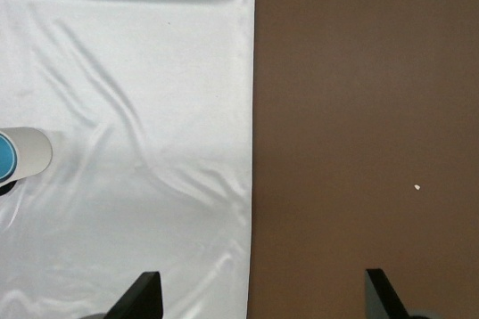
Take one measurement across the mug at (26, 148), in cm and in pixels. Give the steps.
True span ≈ 8.6 cm
Endpoints: (26, 127), (26, 177)
Apparent span = 177 - 127 = 50 px
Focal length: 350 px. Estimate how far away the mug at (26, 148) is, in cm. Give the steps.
Distance = focal length · true span / apparent span = 350 · 8.6 / 50 = 60.2 cm
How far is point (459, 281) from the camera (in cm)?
65.2
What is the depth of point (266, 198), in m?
0.633
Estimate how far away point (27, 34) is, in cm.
59.3
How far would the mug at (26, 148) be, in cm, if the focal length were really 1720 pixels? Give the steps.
Distance = focal length · true span / apparent span = 1720 · 8.6 / 50 = 295.8 cm
